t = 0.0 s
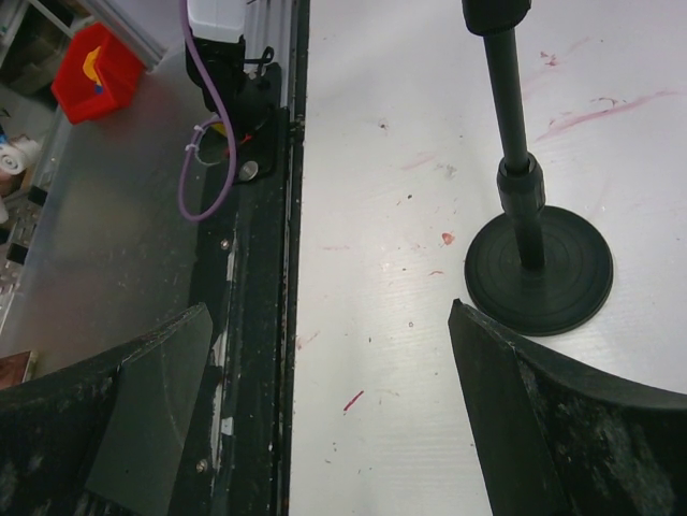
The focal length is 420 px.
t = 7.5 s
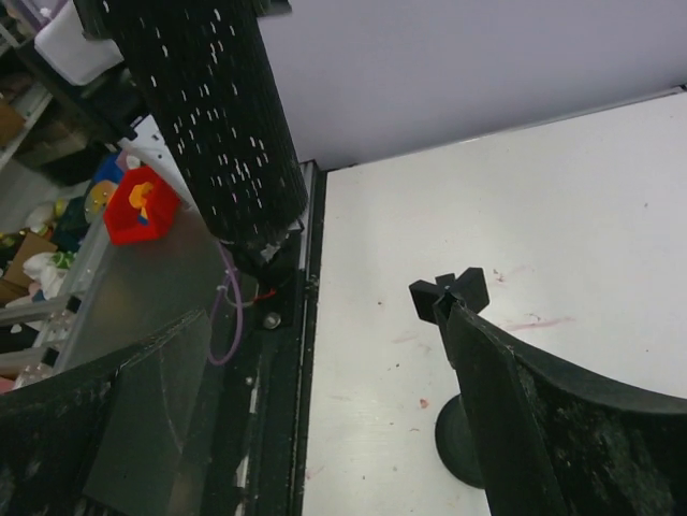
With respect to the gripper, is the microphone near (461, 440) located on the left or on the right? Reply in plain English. Horizontally, the microphone near (461, 440) is offset from the gripper to the right.
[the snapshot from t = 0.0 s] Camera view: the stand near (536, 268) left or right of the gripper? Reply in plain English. For alignment with the stand near (536, 268), the direction of travel is right.
